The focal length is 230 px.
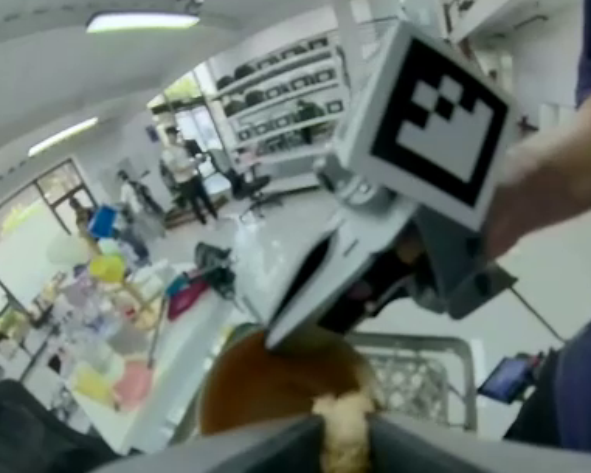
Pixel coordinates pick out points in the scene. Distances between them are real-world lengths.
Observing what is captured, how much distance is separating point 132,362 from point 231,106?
374.1 centimetres

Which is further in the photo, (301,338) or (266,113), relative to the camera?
(266,113)

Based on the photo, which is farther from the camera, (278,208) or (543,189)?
(278,208)

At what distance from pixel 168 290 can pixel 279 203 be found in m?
2.97

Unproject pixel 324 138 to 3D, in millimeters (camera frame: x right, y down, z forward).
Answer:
(390, -1428, 3395)

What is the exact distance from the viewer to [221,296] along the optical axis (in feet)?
1.95

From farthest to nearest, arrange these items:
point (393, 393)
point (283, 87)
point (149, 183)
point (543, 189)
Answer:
point (149, 183)
point (283, 87)
point (393, 393)
point (543, 189)

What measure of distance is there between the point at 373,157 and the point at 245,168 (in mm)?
3722

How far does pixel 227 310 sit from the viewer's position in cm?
61.5

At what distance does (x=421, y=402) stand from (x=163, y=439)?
0.56m

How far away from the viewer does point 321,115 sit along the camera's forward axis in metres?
3.08

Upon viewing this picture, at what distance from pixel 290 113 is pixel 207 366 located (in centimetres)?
335.0

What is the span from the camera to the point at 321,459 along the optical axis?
0.08 meters

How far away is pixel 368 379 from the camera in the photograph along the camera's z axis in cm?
12.7

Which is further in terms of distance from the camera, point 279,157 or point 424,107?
point 279,157

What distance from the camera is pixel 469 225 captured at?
7.9 centimetres

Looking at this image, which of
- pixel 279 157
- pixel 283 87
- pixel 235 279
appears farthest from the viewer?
pixel 279 157

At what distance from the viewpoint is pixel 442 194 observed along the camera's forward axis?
76mm

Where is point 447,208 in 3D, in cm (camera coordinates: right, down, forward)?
(5.6, -1.3, 7.7)

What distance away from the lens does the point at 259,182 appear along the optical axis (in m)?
3.38

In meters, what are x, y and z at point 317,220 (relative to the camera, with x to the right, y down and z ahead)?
(0.239, -0.178, 2.656)

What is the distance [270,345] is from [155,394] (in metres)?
0.46

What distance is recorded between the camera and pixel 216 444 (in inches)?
2.21
